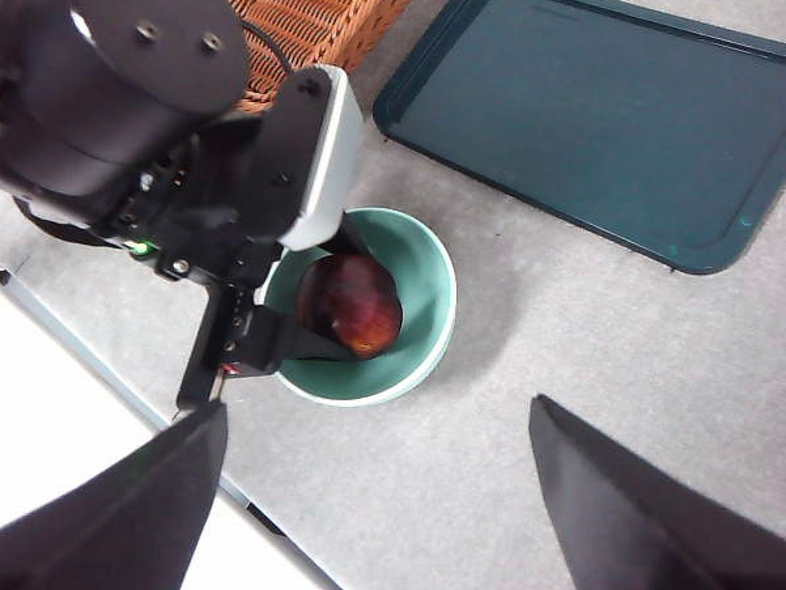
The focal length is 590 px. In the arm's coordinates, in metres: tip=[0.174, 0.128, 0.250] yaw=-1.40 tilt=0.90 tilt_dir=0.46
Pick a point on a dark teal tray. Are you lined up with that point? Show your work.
Dark teal tray: at (590, 113)
Where the gripper would land if lowered straight down: (521, 518)
Offset right in the image ≈ 0.072 m
Offset up in the image ≈ 0.247 m
Image right, in the arm's axes = (cos(yaw), sin(yaw)) = (cos(-1.40), sin(-1.40)) = (0.170, -0.985)
Image up, in the arm's axes = (-sin(yaw), cos(yaw)) = (0.985, 0.170)
Move = offset right × image right + offset up × image up = 0.072 × (0.170, -0.985) + 0.247 × (0.985, 0.170) = (0.256, -0.029) m
Goal = tip + move = (0.174, 0.128) + (0.256, -0.029) = (0.430, 0.099) m
Length of the move = √(0.256² + (-0.029)²) = 0.258 m
Lined up (within 0.02 m)? 0.258 ≥ 0.02, so no
